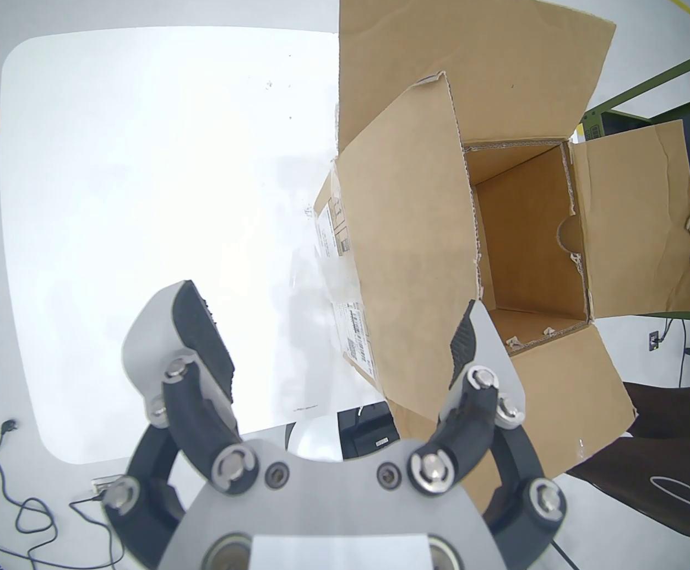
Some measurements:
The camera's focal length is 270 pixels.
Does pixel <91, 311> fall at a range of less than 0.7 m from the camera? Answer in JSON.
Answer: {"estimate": true}
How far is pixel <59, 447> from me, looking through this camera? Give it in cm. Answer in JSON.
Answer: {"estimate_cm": 30.3}
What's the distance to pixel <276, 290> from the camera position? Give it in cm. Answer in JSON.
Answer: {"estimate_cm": 38.7}
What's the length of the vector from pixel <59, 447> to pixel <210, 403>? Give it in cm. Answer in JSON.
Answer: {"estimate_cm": 45.5}
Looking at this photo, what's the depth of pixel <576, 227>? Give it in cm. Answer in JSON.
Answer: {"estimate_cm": 32.8}
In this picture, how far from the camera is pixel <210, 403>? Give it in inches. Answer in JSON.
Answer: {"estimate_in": 2.9}
